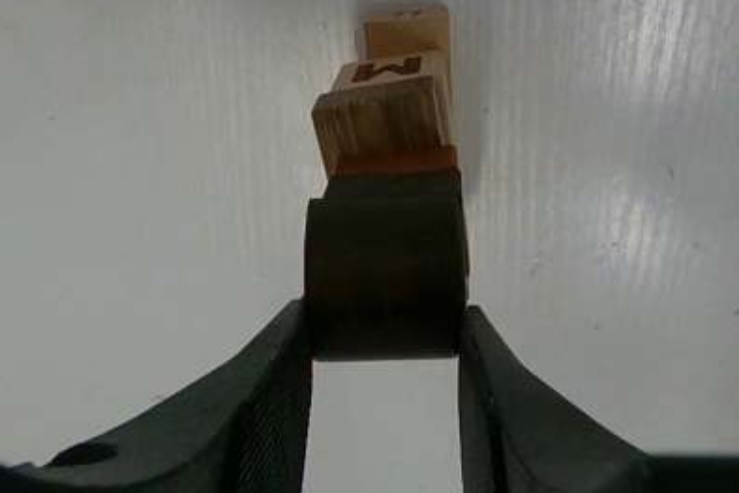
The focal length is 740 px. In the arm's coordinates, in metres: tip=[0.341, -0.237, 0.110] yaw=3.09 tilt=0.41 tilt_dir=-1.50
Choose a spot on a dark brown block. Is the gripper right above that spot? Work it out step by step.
Dark brown block: at (385, 272)
Spot straight below the gripper: (386, 313)
Gap right in the image ≈ 0.000 m
Gap up in the image ≈ 0.007 m
Image right, in the arm's axes = (cos(yaw), sin(yaw)) = (cos(3.09), sin(3.09)) = (-0.999, 0.052)
Image up, in the arm's axes = (-sin(yaw), cos(yaw)) = (-0.052, -0.999)
Move = gap right · image right + gap up · image up = 0.000 · (-0.999, 0.052) + 0.007 · (-0.052, -0.999) = (0.000, -0.007) m
New position = tip + move = (0.341, -0.237) + (0.000, -0.007) = (0.341, -0.244) m
Distance to move = √(0.000² + (-0.007)²) = 0.007 m
Lined up (within 0.02 m)? 0.007 < 0.02, so yes
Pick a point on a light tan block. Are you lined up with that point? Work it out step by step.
Light tan block: at (387, 122)
Spot straight below the gripper: (386, 313)
Gap right in the image ≈ -0.003 m
Gap up in the image ≈ 0.025 m
Image right, in the arm's axes = (cos(yaw), sin(yaw)) = (cos(3.09), sin(3.09)) = (-0.999, 0.052)
Image up, in the arm's axes = (-sin(yaw), cos(yaw)) = (-0.052, -0.999)
Move = gap right · image right + gap up · image up = -0.003 · (-0.999, 0.052) + 0.025 · (-0.052, -0.999) = (0.002, -0.025) m
New position = tip + move = (0.341, -0.237) + (0.002, -0.025) = (0.343, -0.262) m
Distance to move = √(0.002² + (-0.025)²) = 0.025 m
Lined up (within 0.02 m)? 0.025 ≥ 0.02, so no
